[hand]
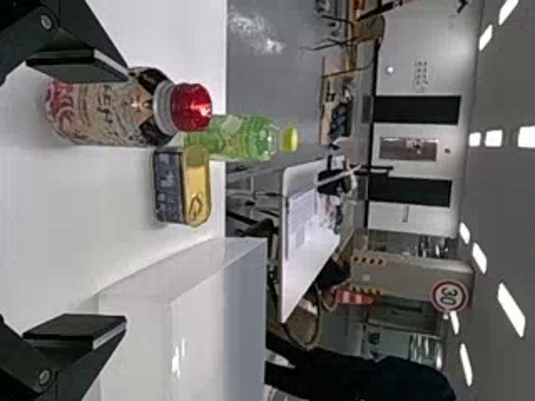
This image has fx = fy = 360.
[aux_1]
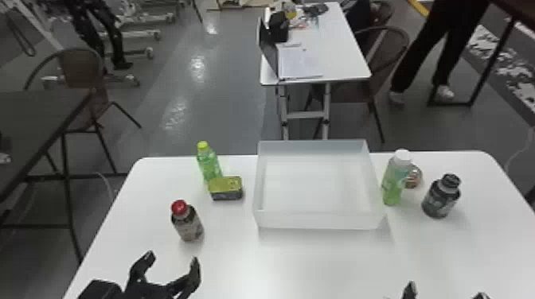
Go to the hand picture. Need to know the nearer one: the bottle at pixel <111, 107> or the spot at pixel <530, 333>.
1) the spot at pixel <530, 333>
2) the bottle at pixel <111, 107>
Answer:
2)
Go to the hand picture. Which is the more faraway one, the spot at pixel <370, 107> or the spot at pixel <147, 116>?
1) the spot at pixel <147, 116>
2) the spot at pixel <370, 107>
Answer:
2)
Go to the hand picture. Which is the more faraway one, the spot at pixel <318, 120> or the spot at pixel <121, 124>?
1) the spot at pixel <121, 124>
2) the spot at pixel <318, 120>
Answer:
2)
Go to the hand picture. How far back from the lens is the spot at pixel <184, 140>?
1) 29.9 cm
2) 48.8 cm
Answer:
2)
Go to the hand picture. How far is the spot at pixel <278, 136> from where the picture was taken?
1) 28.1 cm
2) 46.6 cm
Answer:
2)
